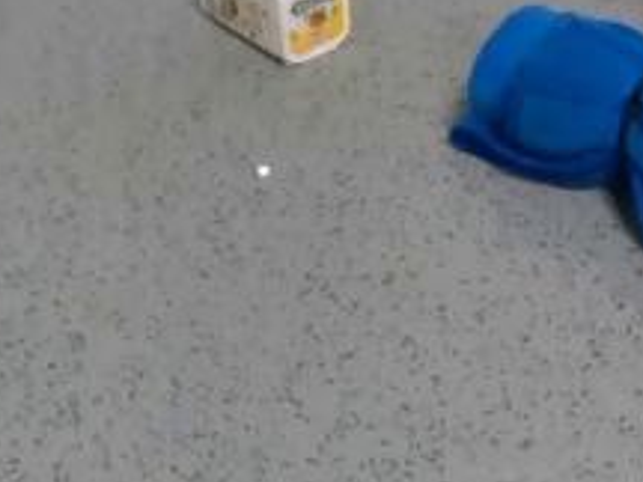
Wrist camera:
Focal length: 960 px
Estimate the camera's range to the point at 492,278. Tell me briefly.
Looks like 360 mm.
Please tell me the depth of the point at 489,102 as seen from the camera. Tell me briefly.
Estimated at 397 mm.
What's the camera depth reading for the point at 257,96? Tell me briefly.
Around 456 mm.
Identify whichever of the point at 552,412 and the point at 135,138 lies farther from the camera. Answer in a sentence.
I'd go with the point at 135,138.
